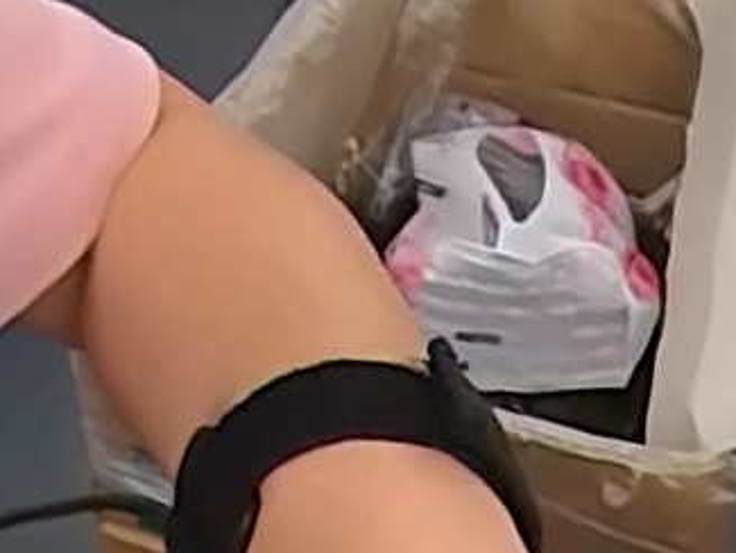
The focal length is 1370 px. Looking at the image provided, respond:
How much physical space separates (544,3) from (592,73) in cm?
5.2

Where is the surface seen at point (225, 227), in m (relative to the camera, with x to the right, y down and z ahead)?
(-0.030, -0.010, 0.295)

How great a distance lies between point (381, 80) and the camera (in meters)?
0.69

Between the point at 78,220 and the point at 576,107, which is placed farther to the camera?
the point at 576,107

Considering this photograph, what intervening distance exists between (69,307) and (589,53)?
0.52m

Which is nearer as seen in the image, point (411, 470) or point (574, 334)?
point (411, 470)

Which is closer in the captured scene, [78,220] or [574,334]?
[78,220]

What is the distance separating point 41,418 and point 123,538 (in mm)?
119

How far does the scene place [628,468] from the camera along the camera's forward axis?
1.375 feet

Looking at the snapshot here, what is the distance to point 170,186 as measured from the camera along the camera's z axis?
304 millimetres

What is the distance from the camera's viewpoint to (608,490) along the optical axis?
1.394 ft

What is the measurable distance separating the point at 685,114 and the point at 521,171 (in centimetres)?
18.3

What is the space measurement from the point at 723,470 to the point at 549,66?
0.43 meters

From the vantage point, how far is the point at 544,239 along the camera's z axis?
53.9cm

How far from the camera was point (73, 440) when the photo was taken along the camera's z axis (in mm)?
656

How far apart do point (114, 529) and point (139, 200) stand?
28.4 cm

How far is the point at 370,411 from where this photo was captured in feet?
0.83

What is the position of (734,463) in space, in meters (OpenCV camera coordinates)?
(0.114, 0.058, 0.418)

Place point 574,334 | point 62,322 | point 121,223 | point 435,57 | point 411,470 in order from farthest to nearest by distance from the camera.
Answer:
point 435,57 > point 574,334 > point 62,322 > point 121,223 > point 411,470

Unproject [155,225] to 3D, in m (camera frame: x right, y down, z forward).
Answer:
(-0.045, -0.011, 0.297)

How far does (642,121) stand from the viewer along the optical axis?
0.80 metres

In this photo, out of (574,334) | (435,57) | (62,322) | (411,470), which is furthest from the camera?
(435,57)

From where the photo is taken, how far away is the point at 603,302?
1.758 feet
